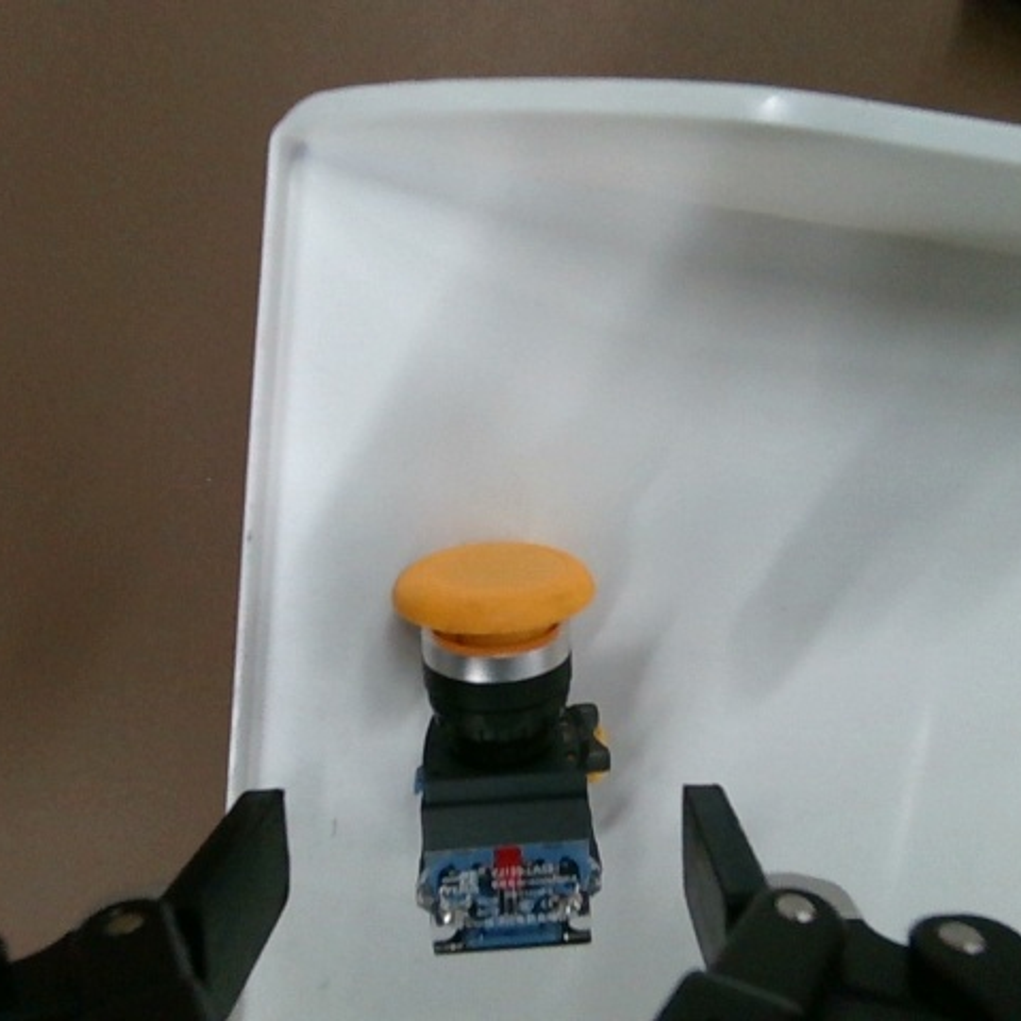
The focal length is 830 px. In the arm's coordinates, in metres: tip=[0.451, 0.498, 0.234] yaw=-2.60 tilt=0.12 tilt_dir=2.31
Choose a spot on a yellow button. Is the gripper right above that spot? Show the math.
Yellow button: at (492, 734)
Spot straight below the gripper: (484, 813)
Error right in the picture ~ 0.002 m
Error up in the picture ~ 0.021 m
Picture right, in the arm's axes = (cos(yaw), sin(yaw)) = (cos(-2.60), sin(-2.60)) = (-0.857, -0.516)
Picture up, in the arm's axes = (-sin(yaw), cos(yaw)) = (0.516, -0.857)
Move = error right * picture right + error up * picture up = 0.002 * (-0.857, -0.516) + 0.021 * (0.516, -0.857) = (0.009, -0.019) m
Target = tip + move = (0.451, 0.498) + (0.009, -0.019) = (0.460, 0.479) m
Length of the move = sqrt(0.009**2 + (-0.019)**2) = 0.021 m
Lined up (within 0.02 m)? 0.021 >= 0.02, so no
